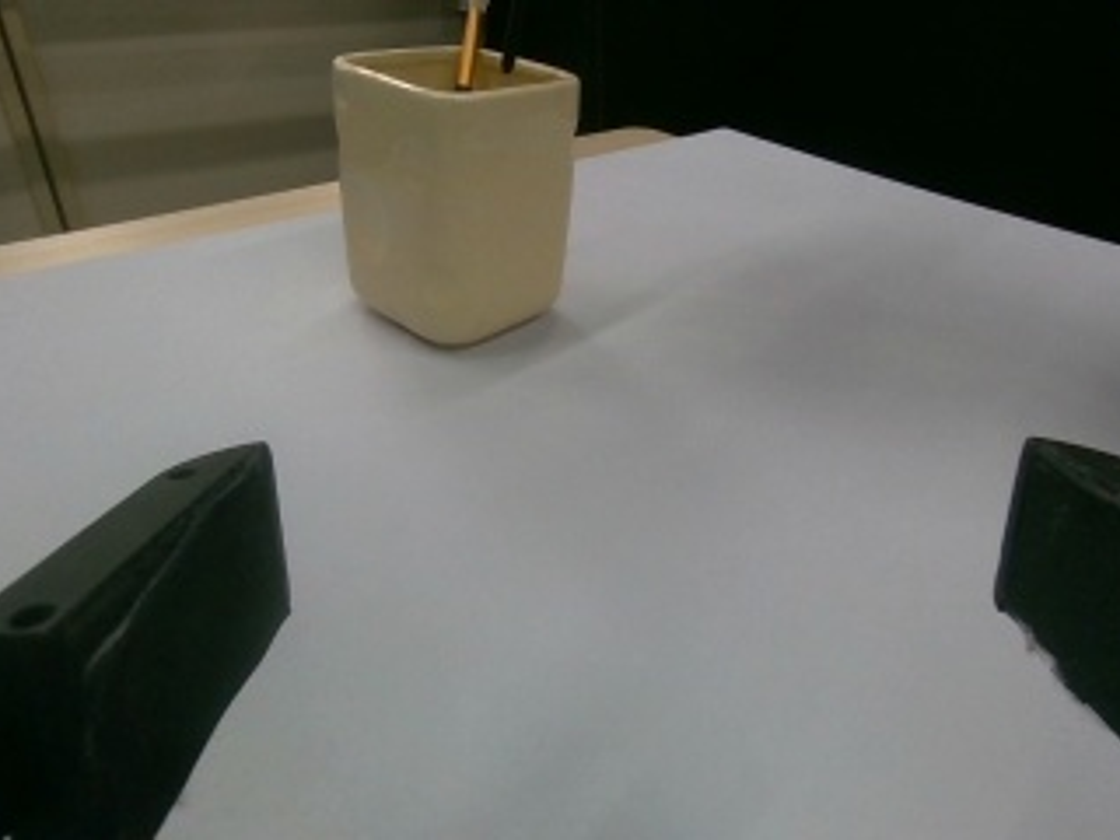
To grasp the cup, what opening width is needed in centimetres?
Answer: 9.6 centimetres
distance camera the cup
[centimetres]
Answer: 28.3 centimetres
